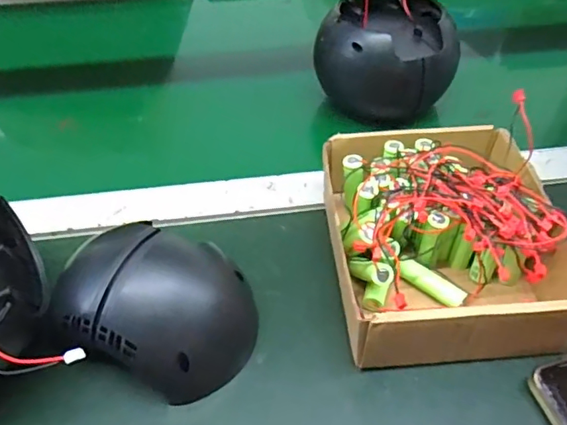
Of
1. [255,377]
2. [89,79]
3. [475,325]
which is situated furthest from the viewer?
[89,79]

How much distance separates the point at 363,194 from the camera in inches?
14.03

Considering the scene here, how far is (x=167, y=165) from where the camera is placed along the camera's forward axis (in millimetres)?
822

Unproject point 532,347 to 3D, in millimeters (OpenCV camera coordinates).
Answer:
(147, 80, 306)

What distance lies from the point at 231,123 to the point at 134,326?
1.884 ft

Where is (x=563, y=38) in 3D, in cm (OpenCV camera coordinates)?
(47.2, -29.4, 87.6)

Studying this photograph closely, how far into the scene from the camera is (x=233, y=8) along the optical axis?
746mm

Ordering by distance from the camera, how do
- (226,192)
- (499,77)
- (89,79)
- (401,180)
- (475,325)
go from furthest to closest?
(499,77) → (89,79) → (226,192) → (401,180) → (475,325)

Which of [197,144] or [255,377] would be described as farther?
[197,144]

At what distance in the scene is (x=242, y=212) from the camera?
0.418 m

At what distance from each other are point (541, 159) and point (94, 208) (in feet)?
1.242

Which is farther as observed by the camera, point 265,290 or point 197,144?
point 197,144

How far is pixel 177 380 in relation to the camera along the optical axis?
30.1cm

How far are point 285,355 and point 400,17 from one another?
333 millimetres

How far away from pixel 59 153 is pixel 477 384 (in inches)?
24.92

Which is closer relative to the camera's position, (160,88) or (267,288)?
(267,288)

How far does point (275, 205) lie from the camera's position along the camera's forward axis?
42.2 cm

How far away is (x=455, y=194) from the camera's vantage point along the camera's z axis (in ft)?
1.082

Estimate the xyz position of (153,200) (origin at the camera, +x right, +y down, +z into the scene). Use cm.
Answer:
(-10.7, -1.0, 43.0)

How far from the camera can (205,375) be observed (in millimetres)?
311

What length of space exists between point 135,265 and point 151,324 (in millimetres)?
34

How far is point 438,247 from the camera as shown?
0.367 m

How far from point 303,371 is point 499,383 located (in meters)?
0.116
